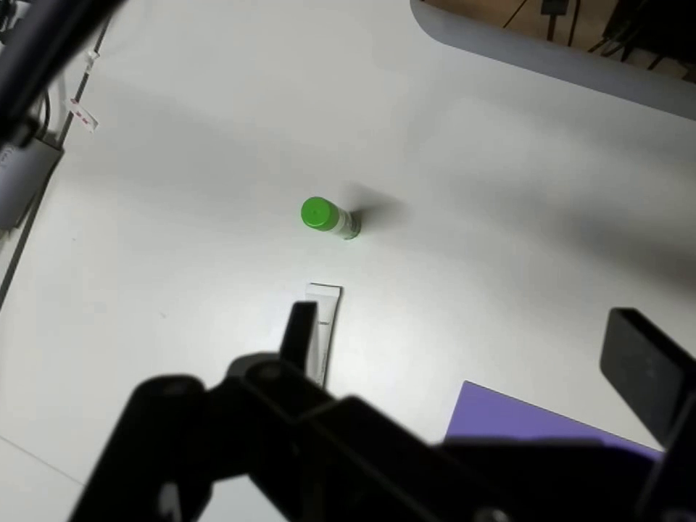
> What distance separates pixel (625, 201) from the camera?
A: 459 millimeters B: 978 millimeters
A
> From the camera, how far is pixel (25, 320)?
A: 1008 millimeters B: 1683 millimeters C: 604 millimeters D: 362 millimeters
C
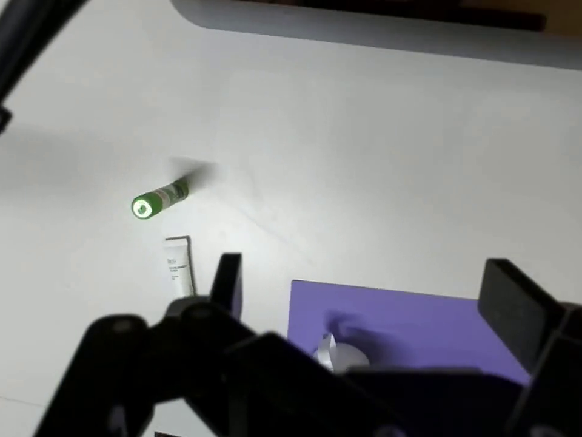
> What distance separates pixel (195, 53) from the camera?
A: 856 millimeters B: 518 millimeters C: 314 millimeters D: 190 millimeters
B
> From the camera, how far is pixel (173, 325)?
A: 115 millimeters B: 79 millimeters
A
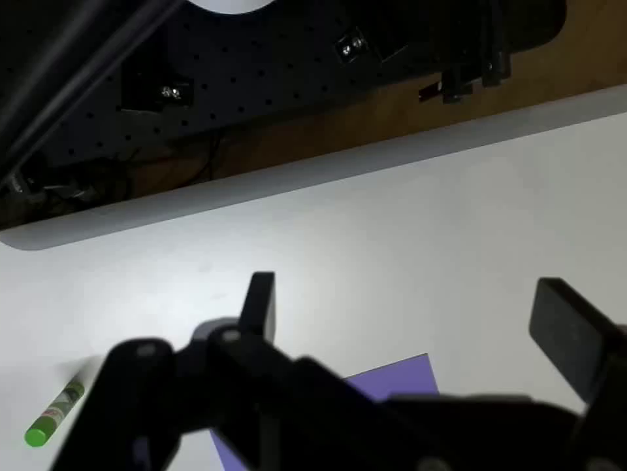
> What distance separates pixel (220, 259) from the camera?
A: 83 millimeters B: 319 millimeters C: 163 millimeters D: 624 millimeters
D
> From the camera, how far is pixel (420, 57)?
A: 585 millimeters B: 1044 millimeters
A
